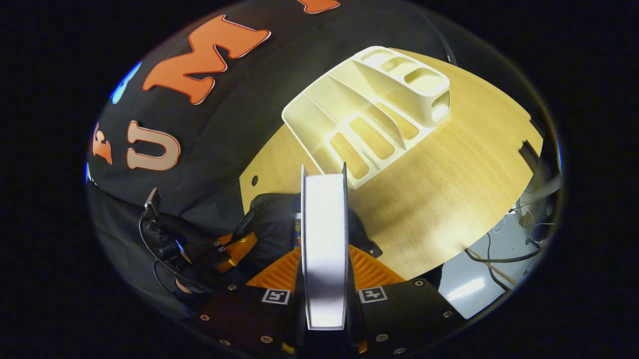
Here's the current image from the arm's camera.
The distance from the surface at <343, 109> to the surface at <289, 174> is 0.309 m.
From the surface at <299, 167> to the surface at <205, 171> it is 0.508 m.
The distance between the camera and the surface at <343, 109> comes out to 0.411 m.
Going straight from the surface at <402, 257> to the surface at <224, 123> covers 0.740 m.
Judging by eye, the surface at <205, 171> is 0.646 m from the camera.
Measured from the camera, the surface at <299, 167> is 0.540 m away.
